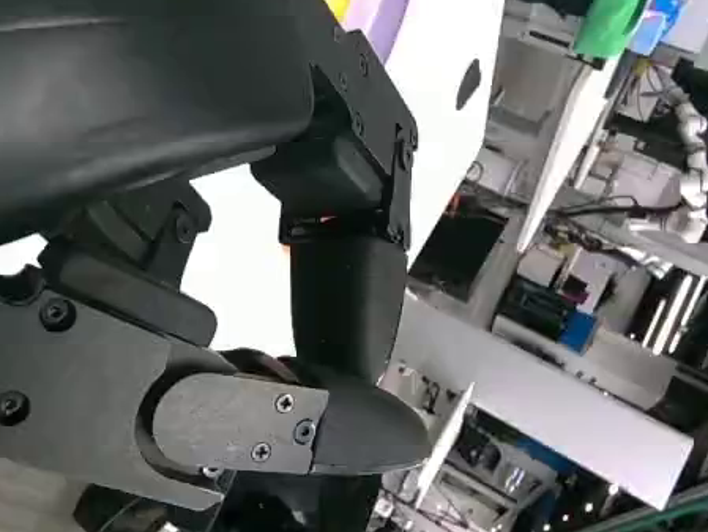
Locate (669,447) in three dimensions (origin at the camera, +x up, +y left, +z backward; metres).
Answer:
(-0.789, -1.360, -2.696)

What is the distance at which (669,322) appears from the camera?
4934 millimetres

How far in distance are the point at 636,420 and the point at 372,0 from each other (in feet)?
9.17

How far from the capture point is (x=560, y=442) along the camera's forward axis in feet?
9.18

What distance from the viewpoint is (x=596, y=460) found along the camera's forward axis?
274.8 cm

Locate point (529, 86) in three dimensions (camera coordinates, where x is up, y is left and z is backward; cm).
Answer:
(81.4, -78.8, -288.6)

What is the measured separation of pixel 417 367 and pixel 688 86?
1.66m

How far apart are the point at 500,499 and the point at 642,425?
2387 millimetres

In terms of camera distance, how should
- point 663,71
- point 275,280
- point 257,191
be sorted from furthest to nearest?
point 663,71 > point 275,280 > point 257,191

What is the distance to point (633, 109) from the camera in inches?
105.34

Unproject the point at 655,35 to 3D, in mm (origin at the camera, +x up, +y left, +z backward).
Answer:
(468, -610, -1305)

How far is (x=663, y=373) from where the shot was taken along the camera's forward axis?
487.3 centimetres

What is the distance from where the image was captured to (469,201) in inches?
106.16

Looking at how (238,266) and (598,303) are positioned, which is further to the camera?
(598,303)

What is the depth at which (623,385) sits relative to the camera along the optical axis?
493.6cm

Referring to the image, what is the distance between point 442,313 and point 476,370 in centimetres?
32.2

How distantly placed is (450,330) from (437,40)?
2.56 meters

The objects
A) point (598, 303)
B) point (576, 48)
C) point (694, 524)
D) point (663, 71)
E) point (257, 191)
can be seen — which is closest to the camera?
point (257, 191)

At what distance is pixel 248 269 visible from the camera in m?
0.42

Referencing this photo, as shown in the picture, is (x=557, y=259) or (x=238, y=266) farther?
(x=557, y=259)

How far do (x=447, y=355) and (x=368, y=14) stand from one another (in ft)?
8.92

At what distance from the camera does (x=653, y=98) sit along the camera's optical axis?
2.49 metres

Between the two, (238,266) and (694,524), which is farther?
(694,524)
